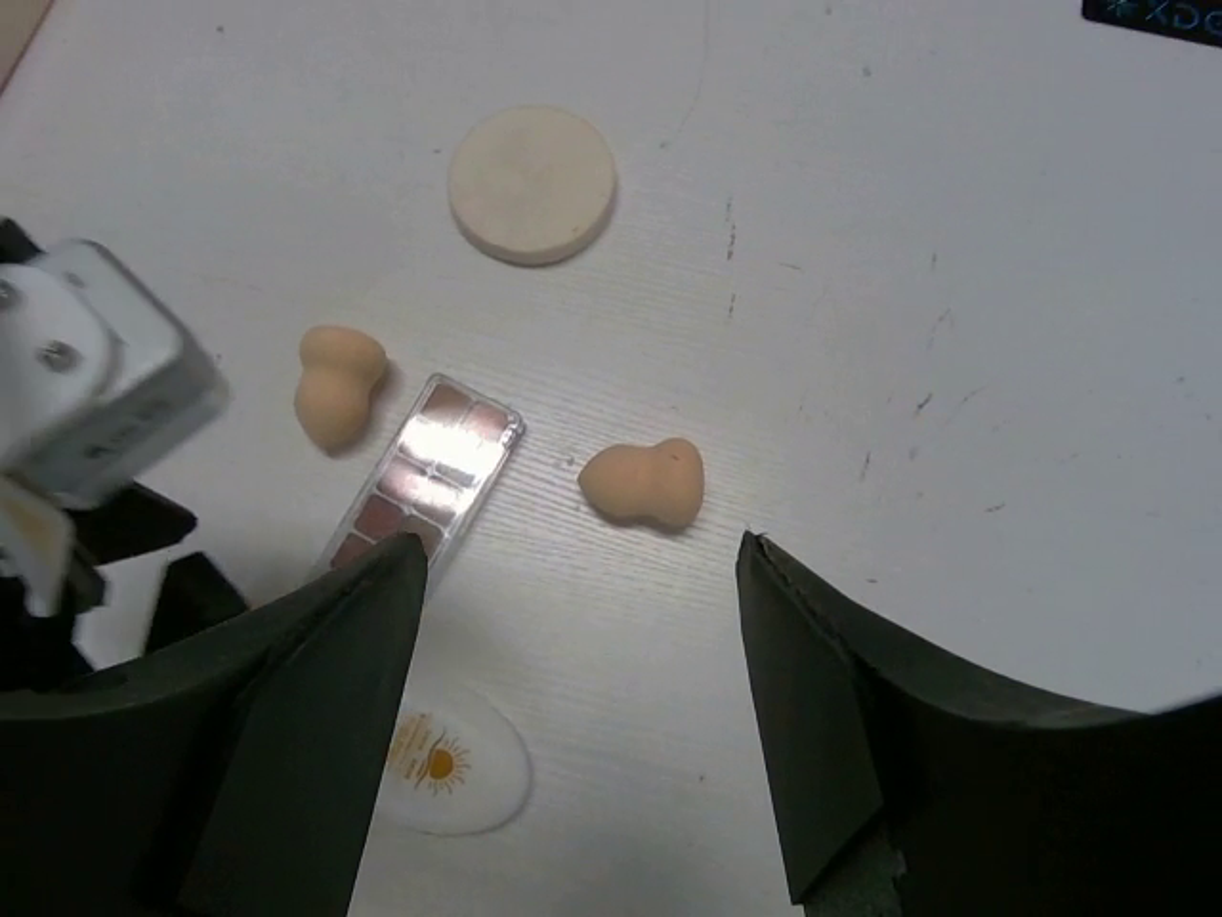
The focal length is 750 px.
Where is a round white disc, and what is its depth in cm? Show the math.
Pixel: (531, 172)
Opposite edges: (449, 185), (615, 185)
Span in the image = 615 - 449 = 166 px
Actual span ≈ 8.7 cm
Distance from the camera = focal length · actual span / span in the image = 750 · 8.7 / 166 = 39.3 cm
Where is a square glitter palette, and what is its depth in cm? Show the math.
Pixel: (426, 488)
Opposite edges: (375, 468), (469, 524)
Span in the image = √((469 - 375)² + (524 - 468)²) = 109 px
Actual span ≈ 5.4 cm
Distance from the camera = focal length · actual span / span in the image = 750 · 5.4 / 109 = 37.2 cm
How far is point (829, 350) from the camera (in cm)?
37.6
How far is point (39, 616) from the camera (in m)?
0.162
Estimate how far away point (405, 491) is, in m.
0.359
